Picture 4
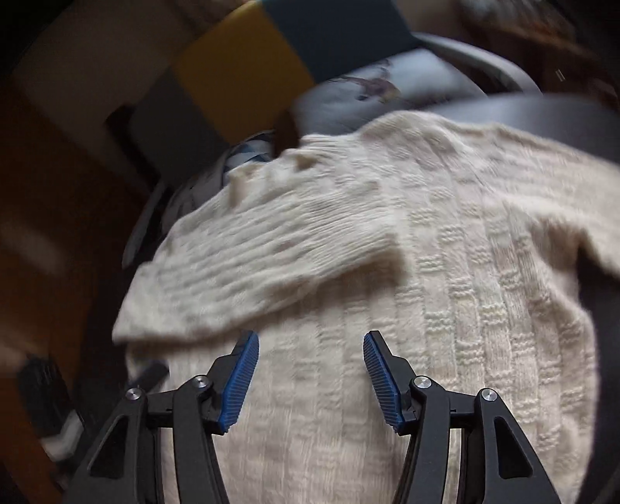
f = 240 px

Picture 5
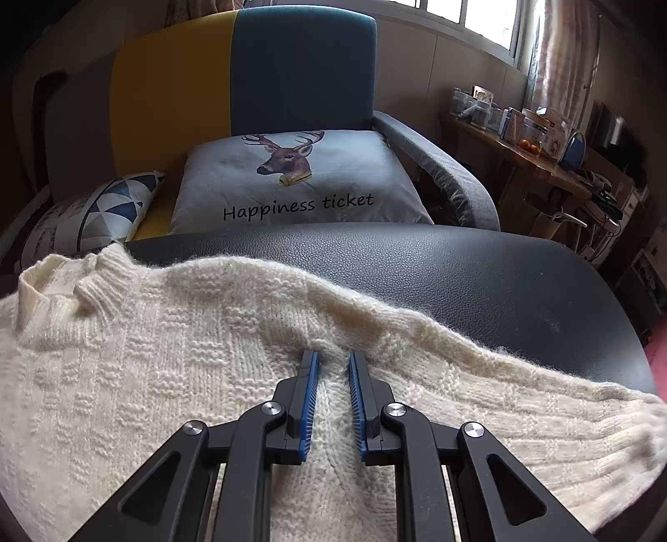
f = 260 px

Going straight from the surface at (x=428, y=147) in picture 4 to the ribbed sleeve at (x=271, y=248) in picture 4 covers 153 mm.
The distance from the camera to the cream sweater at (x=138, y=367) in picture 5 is 99 mm.
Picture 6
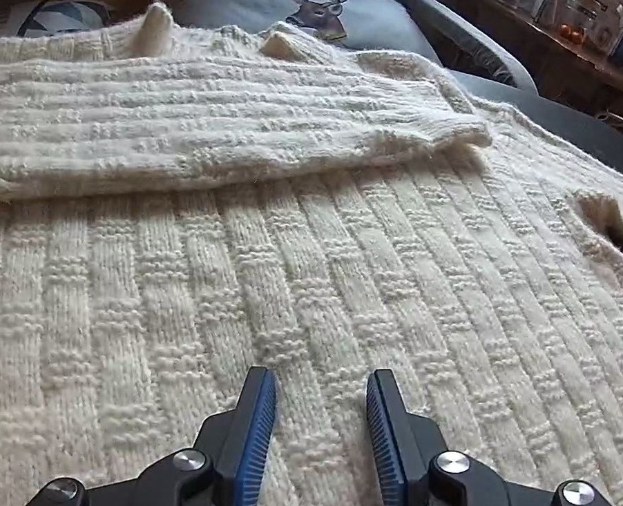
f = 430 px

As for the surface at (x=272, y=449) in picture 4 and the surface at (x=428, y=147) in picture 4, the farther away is the surface at (x=428, y=147) in picture 4.
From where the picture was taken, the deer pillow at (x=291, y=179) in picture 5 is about 429 mm away.
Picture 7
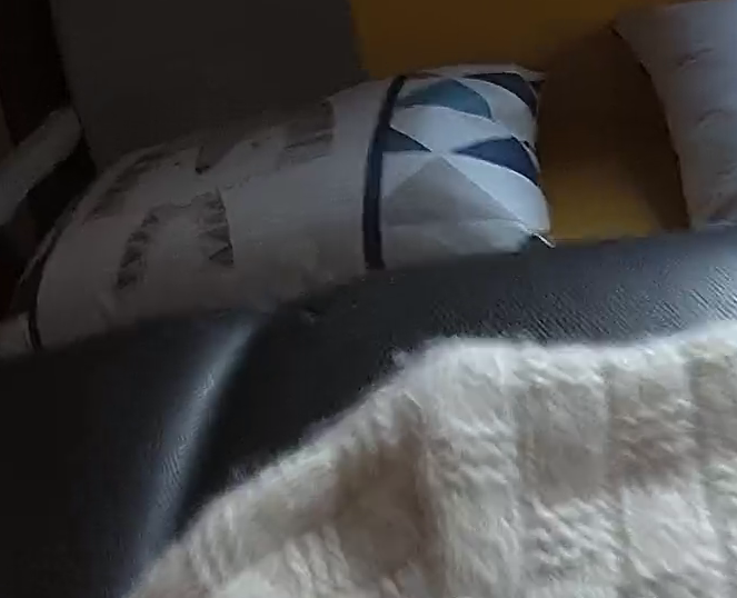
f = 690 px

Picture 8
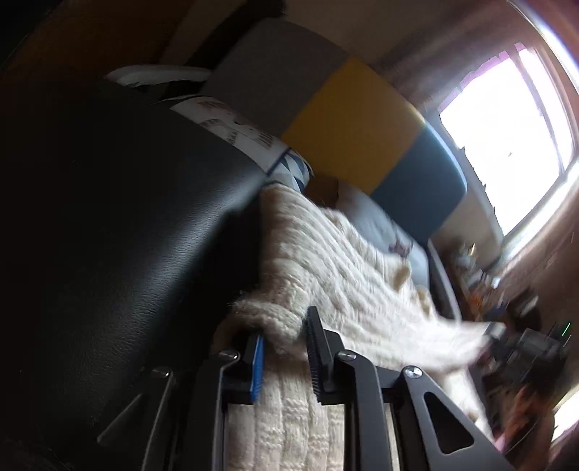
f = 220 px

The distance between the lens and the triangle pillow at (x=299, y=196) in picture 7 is 508 mm.
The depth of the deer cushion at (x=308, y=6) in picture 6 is 637 mm.
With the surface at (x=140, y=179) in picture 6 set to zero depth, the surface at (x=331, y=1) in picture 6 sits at 514 mm.
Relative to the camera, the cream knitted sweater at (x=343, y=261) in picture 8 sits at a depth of 180 mm.
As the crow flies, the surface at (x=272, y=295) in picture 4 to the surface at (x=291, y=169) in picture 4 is 140 mm.
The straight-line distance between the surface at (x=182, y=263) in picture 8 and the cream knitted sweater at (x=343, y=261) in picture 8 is 125 mm.
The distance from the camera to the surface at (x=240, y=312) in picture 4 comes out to 175 mm.
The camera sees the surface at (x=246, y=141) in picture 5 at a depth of 454 mm.
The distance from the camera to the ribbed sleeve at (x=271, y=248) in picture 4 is 189 mm.
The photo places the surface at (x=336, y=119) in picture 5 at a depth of 557 mm.
